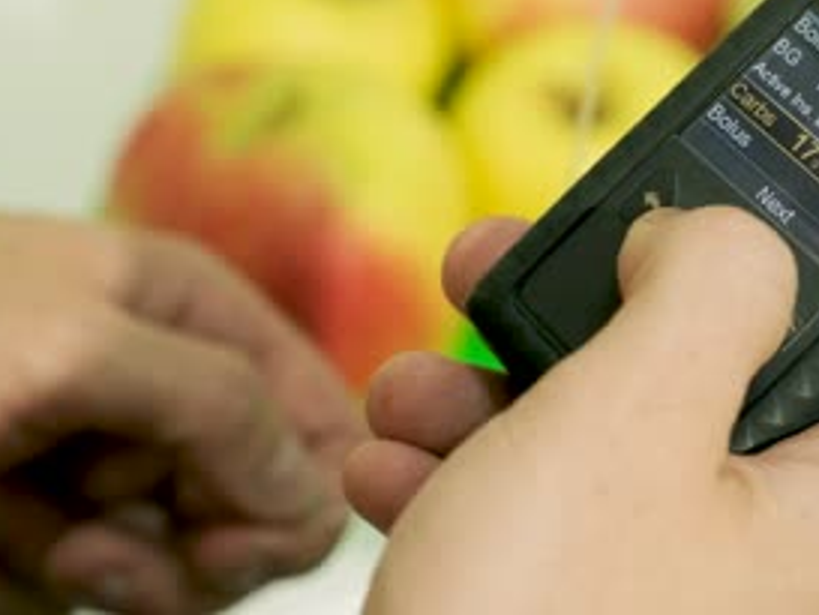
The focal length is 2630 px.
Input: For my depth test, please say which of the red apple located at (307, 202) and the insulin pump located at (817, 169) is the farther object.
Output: The red apple.
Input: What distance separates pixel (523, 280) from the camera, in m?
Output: 0.377 m.
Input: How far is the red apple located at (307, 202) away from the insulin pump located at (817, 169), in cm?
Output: 17.6 cm.
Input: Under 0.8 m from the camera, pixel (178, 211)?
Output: Yes.
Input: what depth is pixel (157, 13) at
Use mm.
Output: 610 mm.
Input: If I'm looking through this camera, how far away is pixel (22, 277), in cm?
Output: 46.5 cm.
